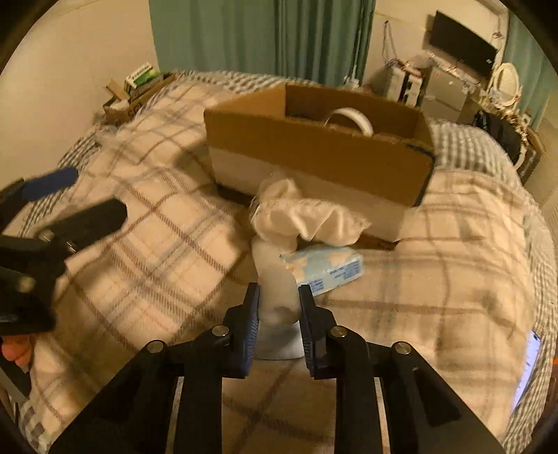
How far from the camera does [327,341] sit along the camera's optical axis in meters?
0.072

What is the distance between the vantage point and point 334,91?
259mm

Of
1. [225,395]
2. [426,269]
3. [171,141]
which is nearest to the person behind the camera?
[225,395]

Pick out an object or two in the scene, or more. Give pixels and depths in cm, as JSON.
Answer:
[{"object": "crumpled white cloth", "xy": [307, 217], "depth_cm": 16.1}, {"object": "cardboard box", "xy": [314, 153], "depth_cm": 15.6}, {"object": "plaid blanket", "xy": [139, 226], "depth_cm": 16.3}, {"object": "white sock", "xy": [279, 307], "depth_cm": 9.9}, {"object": "pale blue tissue pack", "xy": [324, 266], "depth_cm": 15.0}]

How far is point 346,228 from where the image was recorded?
0.517ft

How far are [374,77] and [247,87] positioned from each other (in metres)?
2.001

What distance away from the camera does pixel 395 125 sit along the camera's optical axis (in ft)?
0.805

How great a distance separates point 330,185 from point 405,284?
0.097 metres

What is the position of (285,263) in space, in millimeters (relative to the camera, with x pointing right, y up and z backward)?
(5, -21, -161)

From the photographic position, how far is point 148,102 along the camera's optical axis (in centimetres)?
36.4

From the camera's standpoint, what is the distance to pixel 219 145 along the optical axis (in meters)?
0.200

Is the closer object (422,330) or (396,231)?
(422,330)

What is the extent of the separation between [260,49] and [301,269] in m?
2.073

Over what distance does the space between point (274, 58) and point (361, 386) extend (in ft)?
8.174

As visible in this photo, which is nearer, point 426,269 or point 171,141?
point 426,269

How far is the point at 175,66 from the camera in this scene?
0.731m

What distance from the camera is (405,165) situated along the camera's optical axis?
0.126 meters

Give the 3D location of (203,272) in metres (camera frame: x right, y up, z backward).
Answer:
(-0.064, -0.032, -0.174)
